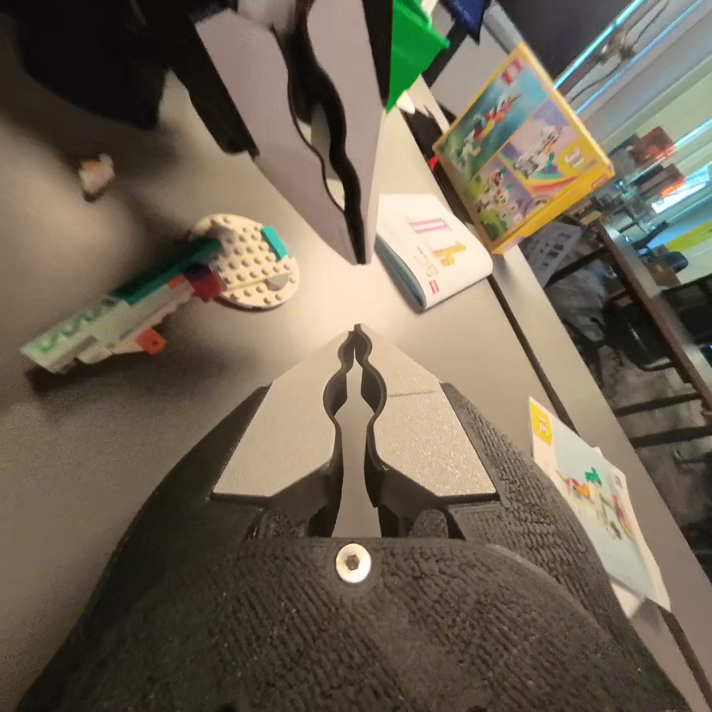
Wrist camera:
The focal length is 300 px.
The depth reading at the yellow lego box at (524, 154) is 366 mm.
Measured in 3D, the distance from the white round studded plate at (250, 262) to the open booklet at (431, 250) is 186 mm.
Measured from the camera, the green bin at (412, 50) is 285 mm away.
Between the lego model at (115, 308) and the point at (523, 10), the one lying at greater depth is the point at (523, 10).
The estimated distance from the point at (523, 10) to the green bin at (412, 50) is 1749 mm.
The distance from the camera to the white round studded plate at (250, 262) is 172 mm.
